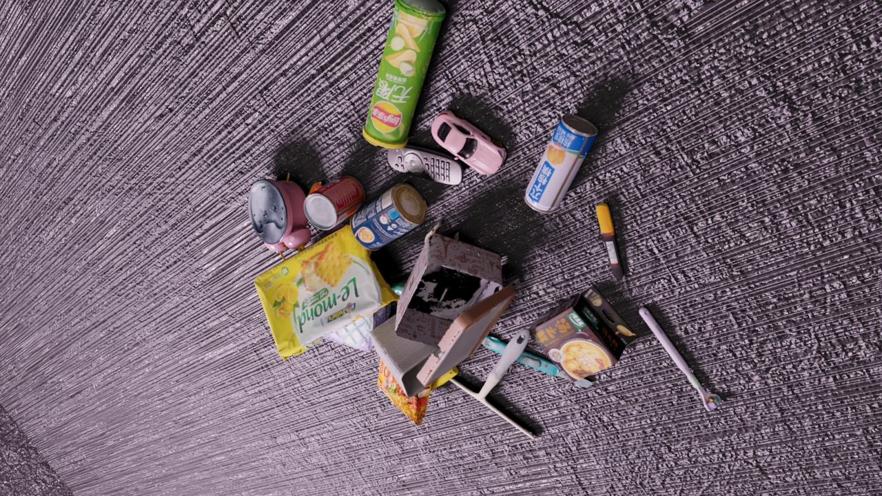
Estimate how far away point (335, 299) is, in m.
1.069
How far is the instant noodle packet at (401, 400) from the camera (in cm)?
120.4
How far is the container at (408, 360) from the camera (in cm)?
111.6
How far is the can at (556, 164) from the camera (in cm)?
88.0
